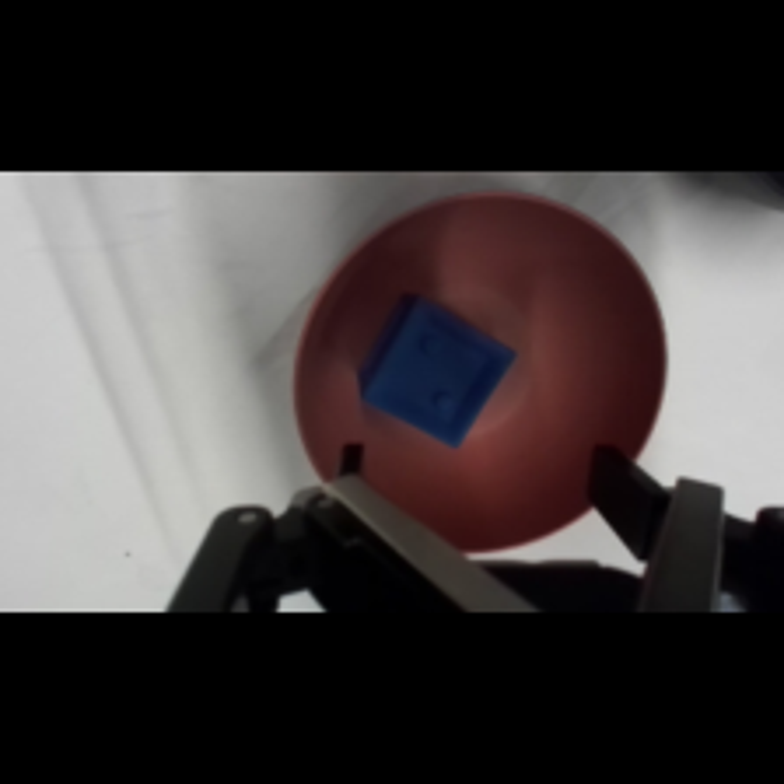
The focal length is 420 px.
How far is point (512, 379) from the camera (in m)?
0.255
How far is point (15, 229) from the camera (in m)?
0.221
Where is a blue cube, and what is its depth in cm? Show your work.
Position in the image: (439, 369)
Edges: (404, 418), (464, 320)
Size in the image = √((464 - 404)² + (418 - 320)²) = 115 px
Physical size ≈ 5.8 cm
Depth = focal length × physical size / size in the image = 420 × 5.8 / 115 = 21.2 cm
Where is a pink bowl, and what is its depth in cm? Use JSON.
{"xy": [579, 334], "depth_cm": 23.3}
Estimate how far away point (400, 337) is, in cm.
20.7
